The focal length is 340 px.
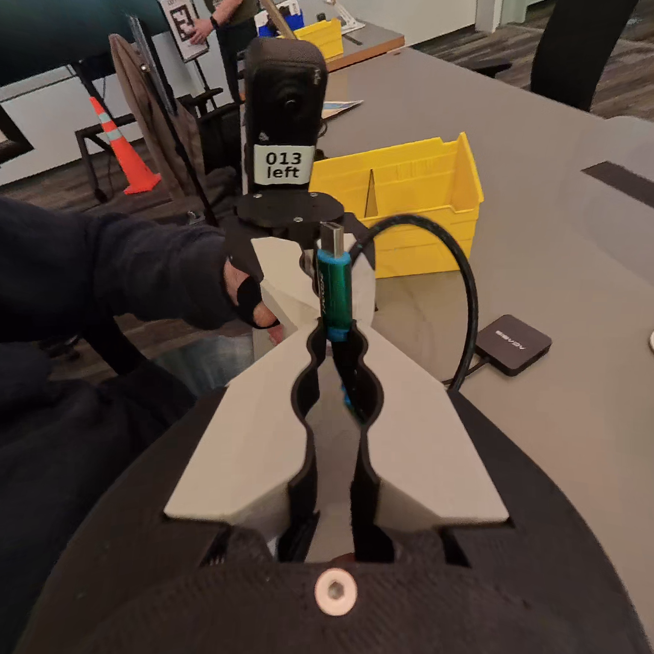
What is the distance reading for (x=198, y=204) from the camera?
111.79 inches

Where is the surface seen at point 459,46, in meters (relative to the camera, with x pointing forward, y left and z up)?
(4.125, -1.492, 3.099)

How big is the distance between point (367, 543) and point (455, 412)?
0.793 feet

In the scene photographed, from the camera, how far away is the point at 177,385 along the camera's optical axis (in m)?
0.444

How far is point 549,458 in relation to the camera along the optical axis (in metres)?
0.282

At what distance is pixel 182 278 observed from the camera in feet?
1.174

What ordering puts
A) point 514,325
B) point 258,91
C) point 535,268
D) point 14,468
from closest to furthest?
point 258,91 → point 14,468 → point 514,325 → point 535,268

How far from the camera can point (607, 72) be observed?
2.620 metres

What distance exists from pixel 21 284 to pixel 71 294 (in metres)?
0.041

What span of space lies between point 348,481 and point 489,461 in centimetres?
26.5

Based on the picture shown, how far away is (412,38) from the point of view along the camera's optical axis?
4449 mm

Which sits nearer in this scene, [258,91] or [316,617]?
[316,617]

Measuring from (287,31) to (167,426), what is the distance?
4.221 feet

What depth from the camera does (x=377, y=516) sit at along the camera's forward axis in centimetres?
6.9

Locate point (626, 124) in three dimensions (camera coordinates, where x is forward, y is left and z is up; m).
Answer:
(0.650, -0.546, 0.362)

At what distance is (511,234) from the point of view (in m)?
0.510

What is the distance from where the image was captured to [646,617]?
0.656 feet

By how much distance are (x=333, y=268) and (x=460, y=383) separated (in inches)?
6.19

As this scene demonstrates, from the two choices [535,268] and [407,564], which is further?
[535,268]

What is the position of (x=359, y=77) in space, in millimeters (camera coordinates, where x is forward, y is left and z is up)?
(1409, -129, 944)

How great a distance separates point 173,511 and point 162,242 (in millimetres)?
365

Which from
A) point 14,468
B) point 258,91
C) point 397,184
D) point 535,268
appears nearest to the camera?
point 258,91
